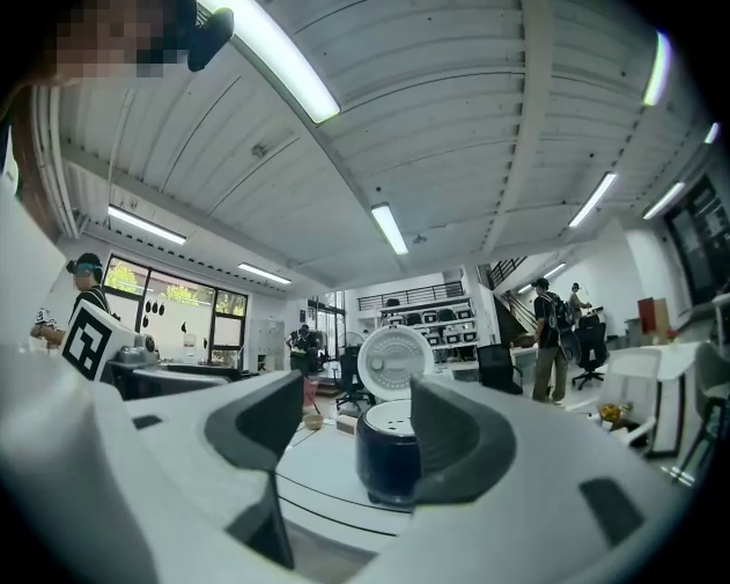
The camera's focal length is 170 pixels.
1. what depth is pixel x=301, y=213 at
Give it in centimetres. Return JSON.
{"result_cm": 211}
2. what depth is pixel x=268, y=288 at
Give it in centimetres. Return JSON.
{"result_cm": 467}
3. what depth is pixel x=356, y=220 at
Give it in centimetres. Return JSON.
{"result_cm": 237}
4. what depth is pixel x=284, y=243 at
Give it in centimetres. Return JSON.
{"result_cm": 274}
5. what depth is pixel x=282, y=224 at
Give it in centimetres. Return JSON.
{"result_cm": 228}
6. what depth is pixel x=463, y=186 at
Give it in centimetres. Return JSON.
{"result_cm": 185}
